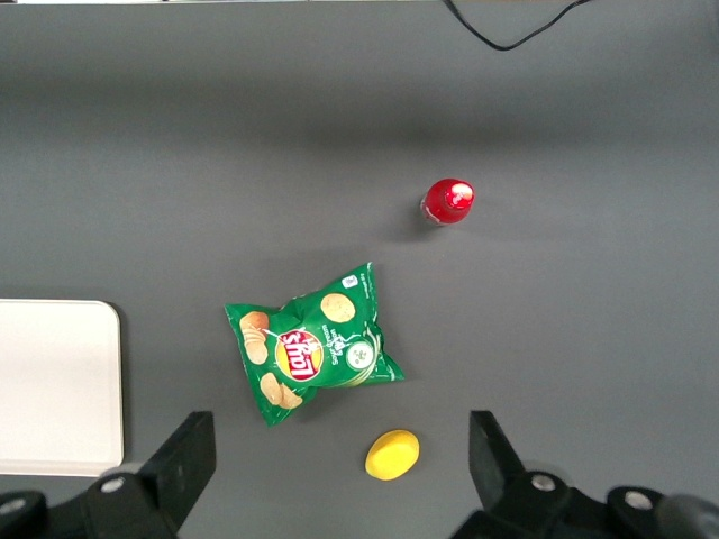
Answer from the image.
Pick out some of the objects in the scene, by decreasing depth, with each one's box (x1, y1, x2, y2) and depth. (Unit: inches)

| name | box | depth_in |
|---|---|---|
| yellow lemon | [365, 430, 419, 481] | 23.1 |
| green chip bag | [226, 263, 404, 426] | 20.9 |
| red bottle | [420, 179, 475, 226] | 18.7 |

